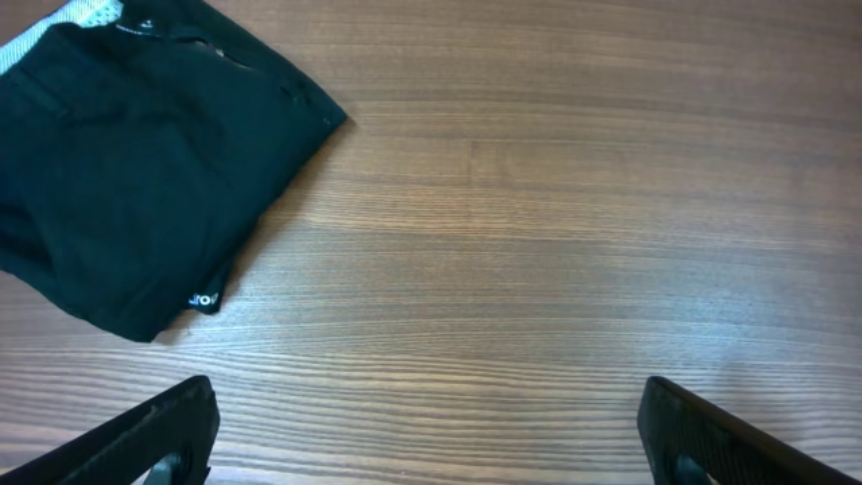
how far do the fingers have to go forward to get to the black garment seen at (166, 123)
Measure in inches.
11.6 inches

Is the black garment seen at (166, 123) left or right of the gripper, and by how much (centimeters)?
Left 21.9 centimeters

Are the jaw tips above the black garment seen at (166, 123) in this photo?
No

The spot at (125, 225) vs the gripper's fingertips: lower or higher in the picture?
Higher

